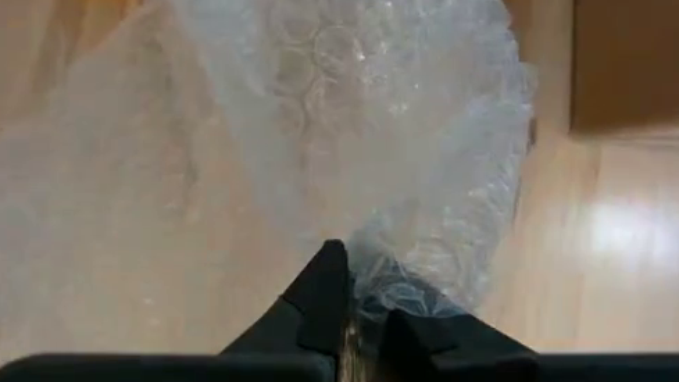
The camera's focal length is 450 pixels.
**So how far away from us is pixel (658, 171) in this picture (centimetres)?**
approx. 29 centimetres

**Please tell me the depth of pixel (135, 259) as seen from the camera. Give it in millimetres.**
approx. 213 millimetres

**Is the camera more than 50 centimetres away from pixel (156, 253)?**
nope

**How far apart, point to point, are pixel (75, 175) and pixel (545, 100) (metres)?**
approx. 0.26 metres

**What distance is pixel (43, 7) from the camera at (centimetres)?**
approx. 21 centimetres

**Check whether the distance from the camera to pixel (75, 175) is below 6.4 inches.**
nope

